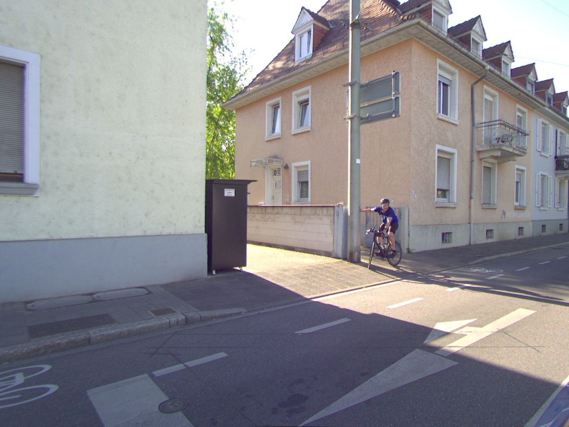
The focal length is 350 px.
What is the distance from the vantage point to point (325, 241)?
10393mm

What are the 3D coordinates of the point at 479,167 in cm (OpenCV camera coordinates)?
(864, -194, 1535)

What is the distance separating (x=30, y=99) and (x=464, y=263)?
10.9m

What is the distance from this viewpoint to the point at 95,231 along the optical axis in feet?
19.8

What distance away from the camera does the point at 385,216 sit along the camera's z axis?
30.8ft

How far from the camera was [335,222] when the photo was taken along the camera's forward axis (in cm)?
1008

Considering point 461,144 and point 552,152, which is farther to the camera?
point 552,152

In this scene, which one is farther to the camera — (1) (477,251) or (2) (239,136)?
(2) (239,136)

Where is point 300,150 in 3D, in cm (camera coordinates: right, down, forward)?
(75, -282, 1646)

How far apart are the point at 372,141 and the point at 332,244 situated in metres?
5.01

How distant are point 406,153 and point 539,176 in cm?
1359

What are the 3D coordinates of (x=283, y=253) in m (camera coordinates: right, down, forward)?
(-0.03, 1.15, 10.53)

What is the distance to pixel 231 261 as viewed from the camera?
25.3ft

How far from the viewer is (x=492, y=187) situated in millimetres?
16712

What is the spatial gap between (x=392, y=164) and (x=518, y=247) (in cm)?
629

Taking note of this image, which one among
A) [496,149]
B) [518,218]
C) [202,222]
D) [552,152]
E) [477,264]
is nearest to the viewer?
[202,222]

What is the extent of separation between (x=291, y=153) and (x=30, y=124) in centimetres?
1240

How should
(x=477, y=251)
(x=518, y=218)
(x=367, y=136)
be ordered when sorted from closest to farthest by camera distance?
(x=477, y=251), (x=367, y=136), (x=518, y=218)

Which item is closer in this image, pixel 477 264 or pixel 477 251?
pixel 477 264

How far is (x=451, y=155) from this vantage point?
1405cm

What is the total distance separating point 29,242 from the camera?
5442 millimetres

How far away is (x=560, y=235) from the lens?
20.3 metres

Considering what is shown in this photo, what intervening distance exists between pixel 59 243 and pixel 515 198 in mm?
19985
